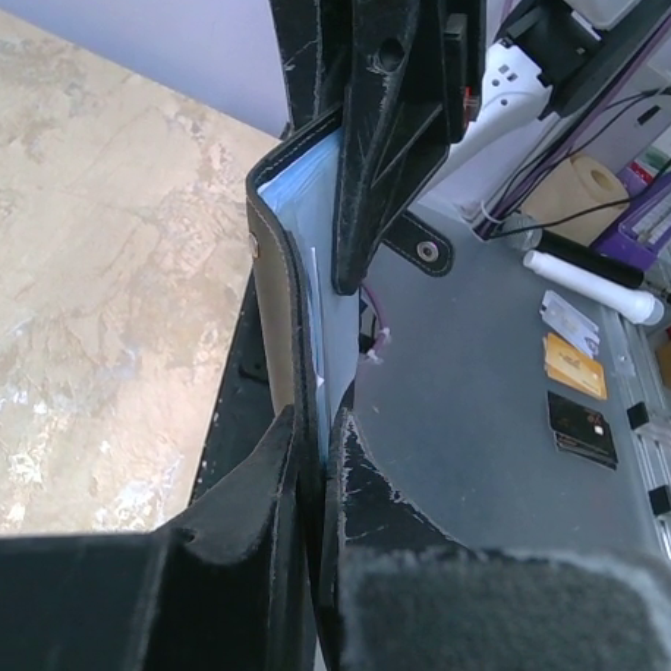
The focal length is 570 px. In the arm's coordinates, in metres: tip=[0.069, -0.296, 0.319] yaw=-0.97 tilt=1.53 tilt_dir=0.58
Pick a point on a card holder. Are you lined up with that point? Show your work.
Card holder: pixel (292, 262)
Going straight down, the gripper lands at: (136, 635)
Gap right in the picture ≈ -0.023 m (as if seen from straight overhead; perspective puts the point's pixel right of the landing spot)
Gap up in the picture ≈ 0.014 m
Picture right, in the arm's axes = (cos(yaw), sin(yaw)) = (cos(-0.97), sin(-0.97)) = (0.565, -0.825)
Picture up, in the arm's axes = (-sin(yaw), cos(yaw)) = (0.825, 0.565)
Move = gap right × picture right + gap up × picture up = -0.023 × (0.565, -0.825) + 0.014 × (0.825, 0.565) = (-0.001, 0.027) m
Goal = tip + move = (0.069, -0.296) + (-0.001, 0.027) = (0.068, -0.269) m
Length of the move = √((-0.001)² + 0.027²) = 0.027 m
Lined up (within 0.02 m)? 0.027 ≥ 0.02, so no
